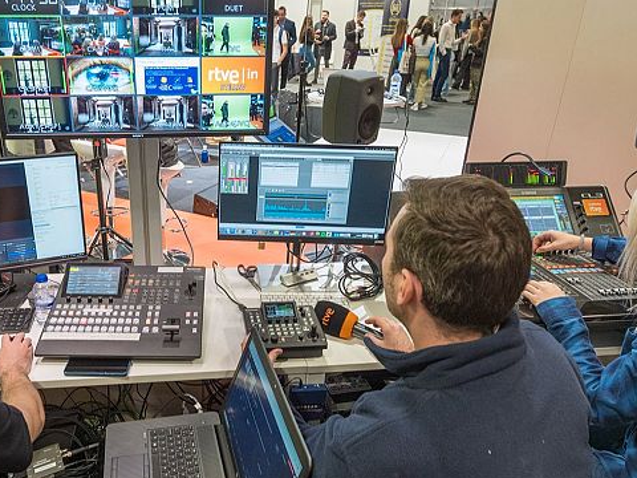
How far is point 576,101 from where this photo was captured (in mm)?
3751

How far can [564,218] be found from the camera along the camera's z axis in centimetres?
242

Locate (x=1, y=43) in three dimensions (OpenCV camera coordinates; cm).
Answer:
(-104, -65, 158)

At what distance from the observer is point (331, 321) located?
176 cm

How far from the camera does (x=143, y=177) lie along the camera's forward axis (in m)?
2.05

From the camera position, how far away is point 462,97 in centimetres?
1108

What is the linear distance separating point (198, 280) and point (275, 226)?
0.36 metres

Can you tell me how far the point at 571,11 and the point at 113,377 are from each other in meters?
3.50

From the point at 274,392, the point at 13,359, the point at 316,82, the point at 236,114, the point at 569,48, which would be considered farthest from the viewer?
the point at 316,82

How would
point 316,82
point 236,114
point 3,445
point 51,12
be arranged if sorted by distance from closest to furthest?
point 3,445, point 51,12, point 236,114, point 316,82

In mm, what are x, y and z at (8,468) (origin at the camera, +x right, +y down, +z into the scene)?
(-593, 441, 915)

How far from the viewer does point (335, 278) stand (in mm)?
2150

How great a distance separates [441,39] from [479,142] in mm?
6921

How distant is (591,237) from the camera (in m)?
2.40

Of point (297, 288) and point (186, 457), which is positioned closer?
point (186, 457)

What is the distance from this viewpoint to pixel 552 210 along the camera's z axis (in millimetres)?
2415

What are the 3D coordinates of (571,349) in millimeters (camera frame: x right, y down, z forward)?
(720, 328, 1726)

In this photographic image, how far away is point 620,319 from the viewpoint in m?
2.01

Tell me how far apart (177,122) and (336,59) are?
993 cm

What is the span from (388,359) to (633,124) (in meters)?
3.29

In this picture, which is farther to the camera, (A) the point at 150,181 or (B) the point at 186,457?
(A) the point at 150,181

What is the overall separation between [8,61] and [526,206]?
2063 millimetres

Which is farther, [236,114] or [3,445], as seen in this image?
[236,114]
